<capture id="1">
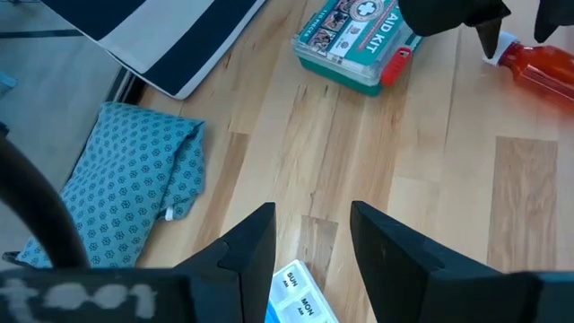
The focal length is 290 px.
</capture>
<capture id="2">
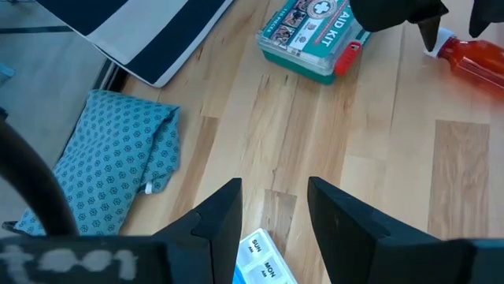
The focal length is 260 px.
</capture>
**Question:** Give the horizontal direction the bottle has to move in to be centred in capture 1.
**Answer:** left

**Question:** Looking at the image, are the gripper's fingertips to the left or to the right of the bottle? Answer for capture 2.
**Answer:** left

